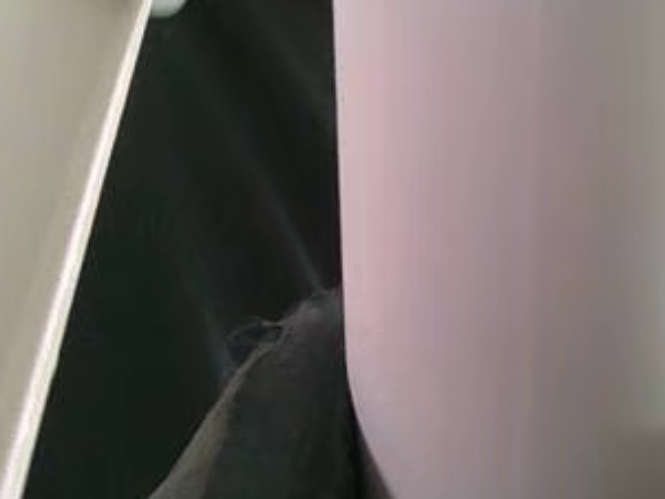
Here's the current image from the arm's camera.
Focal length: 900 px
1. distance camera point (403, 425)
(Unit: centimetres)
Roughly 6.6 centimetres
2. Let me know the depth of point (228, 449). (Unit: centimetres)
Roughly 6.6 centimetres
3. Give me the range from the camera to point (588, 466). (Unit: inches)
Roughly 2.4 inches
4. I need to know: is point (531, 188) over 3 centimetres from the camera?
Yes
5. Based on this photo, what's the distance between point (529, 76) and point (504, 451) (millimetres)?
Roughly 26 millimetres
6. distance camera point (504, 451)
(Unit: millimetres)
Roughly 61 millimetres
